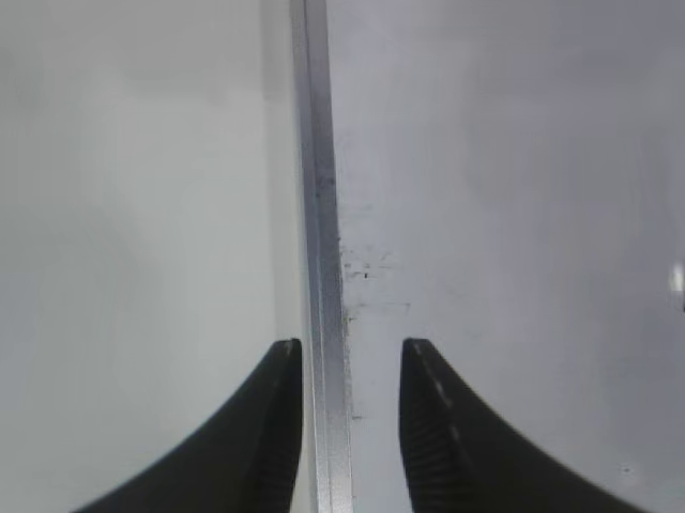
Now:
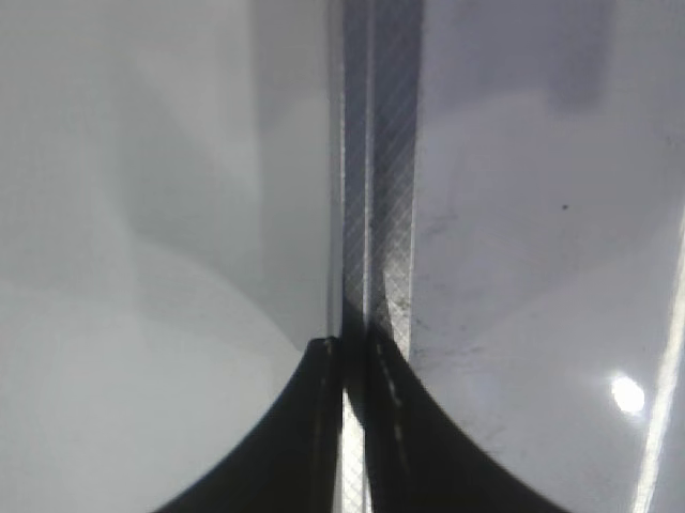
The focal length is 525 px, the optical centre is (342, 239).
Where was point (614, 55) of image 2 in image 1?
[397, 88]
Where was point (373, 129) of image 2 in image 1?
[310, 115]
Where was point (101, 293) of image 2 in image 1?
[202, 182]
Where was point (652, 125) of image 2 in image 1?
[418, 113]
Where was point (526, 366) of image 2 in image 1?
[385, 217]
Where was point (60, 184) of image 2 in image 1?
[192, 137]
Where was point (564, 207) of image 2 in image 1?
[390, 146]
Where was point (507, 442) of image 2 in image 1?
[383, 260]
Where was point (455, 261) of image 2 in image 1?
[347, 167]
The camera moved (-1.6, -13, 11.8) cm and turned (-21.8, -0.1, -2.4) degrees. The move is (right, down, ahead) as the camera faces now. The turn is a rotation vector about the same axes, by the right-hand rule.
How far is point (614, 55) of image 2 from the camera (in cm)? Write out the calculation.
Match in image 1: (397, 88)
Lens distortion: small
Without the rotation = (397, 88) rotated by (21.8, 0.1, 2.4) degrees = (422, -166)
Parallax in y = -166 - 55 = -221 px
Pixels from centre = -166 - 239 = -405 px
Depth = (focal length * move down - pixels from centre * move ahead) / parallax = (525 * (-13) - (-405) * 11.8) / (-221) = (-6825 - (-4779)) / (-221) = -2046 / (-221) = 9.3 cm
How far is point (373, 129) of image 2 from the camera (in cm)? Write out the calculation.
Match in image 1: (310, 115)
Lens distortion: small
Without the rotation = (310, 115) rotated by (21.8, 0.1, 2.4) degrees = (316, -131)
Parallax in y = -131 - 129 = -260 px
Pixels from centre = -131 - 239 = -370 px
Depth = (focal length * move down - pixels from centre * move ahead) / parallax = (525 * (-13) - (-370) * 11.8) / (-260) = (-6825 - (-4366)) / (-260) = -2459 / (-260) = 9.5 cm
